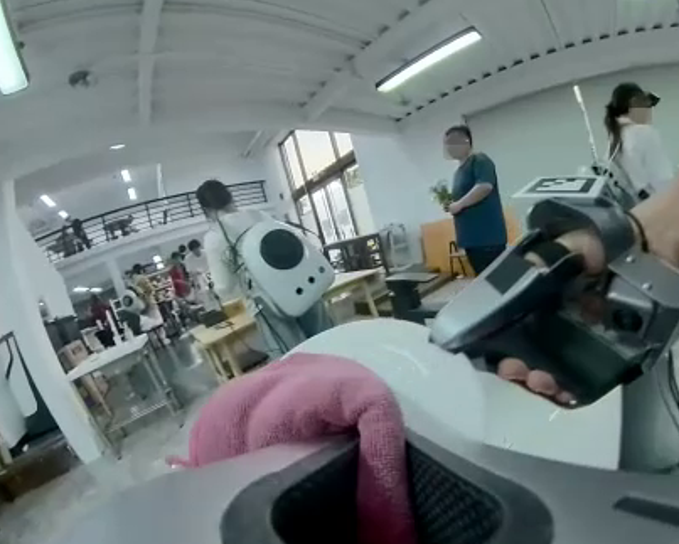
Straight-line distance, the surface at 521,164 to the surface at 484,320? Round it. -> 4.2 m
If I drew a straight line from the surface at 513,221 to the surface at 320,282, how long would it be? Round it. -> 3.4 m
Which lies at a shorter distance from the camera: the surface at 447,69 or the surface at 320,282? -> the surface at 320,282
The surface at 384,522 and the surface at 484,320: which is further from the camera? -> the surface at 484,320
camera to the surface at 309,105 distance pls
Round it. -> 3.0 m
